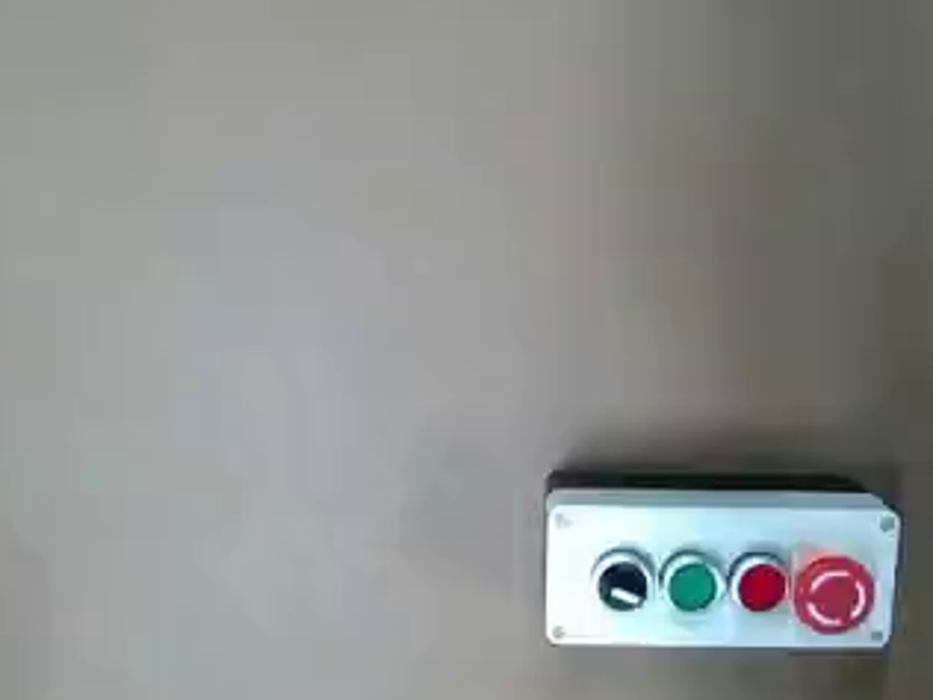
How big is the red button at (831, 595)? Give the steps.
Real span ~ 3.8 cm
Edges: (795, 595), (875, 595)
Span in pixels = 875 - 795 = 80 px
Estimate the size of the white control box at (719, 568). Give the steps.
Real span ~ 16.9 cm
Edges: (546, 566), (894, 572)
Span in pixels = sqrt((894 - 546)**2 + (572 - 566)**2) = 348 px
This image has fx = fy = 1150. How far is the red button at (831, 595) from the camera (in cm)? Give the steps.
Distance = focal length * real span / span in pixels = 1150 * 3.8 / 80 = 54.6 cm
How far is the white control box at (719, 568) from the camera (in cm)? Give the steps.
Distance = focal length * real span / span in pixels = 1150 * 16.9 / 348 = 55.8 cm
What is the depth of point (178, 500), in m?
0.62
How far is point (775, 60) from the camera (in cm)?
57.4
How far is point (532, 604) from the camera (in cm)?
63.3
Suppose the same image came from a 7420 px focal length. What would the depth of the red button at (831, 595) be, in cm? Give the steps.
Distance = focal length * real span / span in pixels = 7420 * 3.8 / 80 = 352.4 cm
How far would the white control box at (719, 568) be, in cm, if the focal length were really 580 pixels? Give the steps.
Distance = focal length * real span / span in pixels = 580 * 16.9 / 348 = 28.2 cm
